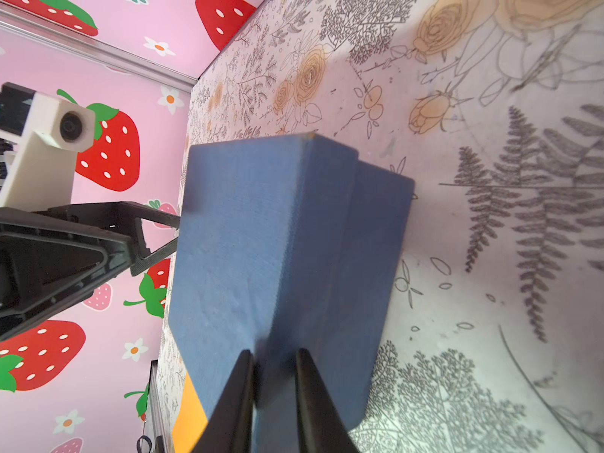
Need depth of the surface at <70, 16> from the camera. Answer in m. Approximately 0.424 m
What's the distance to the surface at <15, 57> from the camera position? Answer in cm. Approximately 44.1 cm
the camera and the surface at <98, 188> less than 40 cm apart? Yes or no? No
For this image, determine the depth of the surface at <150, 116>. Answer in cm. Approximately 59.6 cm
